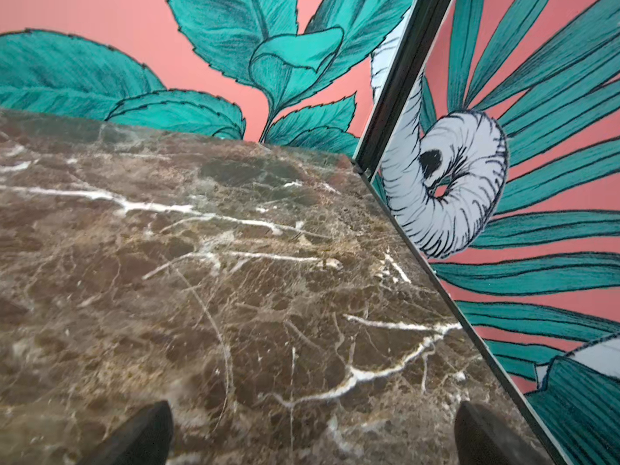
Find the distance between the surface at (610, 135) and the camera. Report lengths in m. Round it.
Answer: 0.24m
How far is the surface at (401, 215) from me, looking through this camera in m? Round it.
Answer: 0.46m
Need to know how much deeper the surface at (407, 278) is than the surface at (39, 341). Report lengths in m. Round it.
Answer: 0.13m
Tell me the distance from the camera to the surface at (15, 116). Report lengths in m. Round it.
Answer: 0.31m
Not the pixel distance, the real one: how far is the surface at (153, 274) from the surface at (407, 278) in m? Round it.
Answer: 0.23m
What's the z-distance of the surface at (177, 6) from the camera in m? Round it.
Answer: 0.35m
